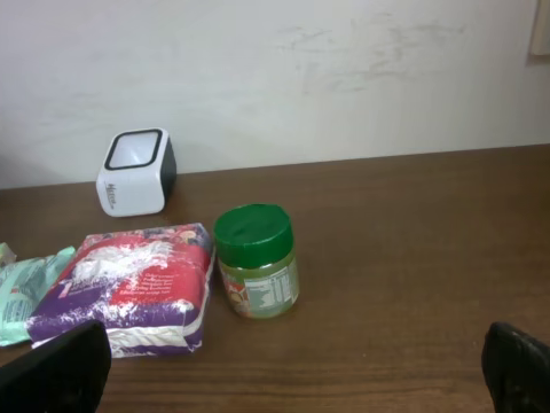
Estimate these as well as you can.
Give me the range from the camera to pixel <13, 275>.
a: 21 cm
b: 104 cm
c: 36 cm
d: 61 cm
c
Seen from the camera, which is farther off, pixel <544, 359> or pixel <166, 33>?
a: pixel <544, 359>
b: pixel <166, 33>
b
What's the distance to pixel <268, 71> from the camera position?
a: 111 cm
b: 434 cm
c: 219 cm
d: 56 cm
d
Which is closer to where the photo was taken from, pixel <414, 379> or pixel <287, 62>?
a: pixel <414, 379>
b: pixel <287, 62>
a
Say the depth of pixel <135, 57>.
a: 56 cm
b: 86 cm
a
What's the distance between pixel <268, 71> and pixel <135, 57>?
a: 85 cm
b: 20 cm
c: 41 cm
d: 10 cm
b
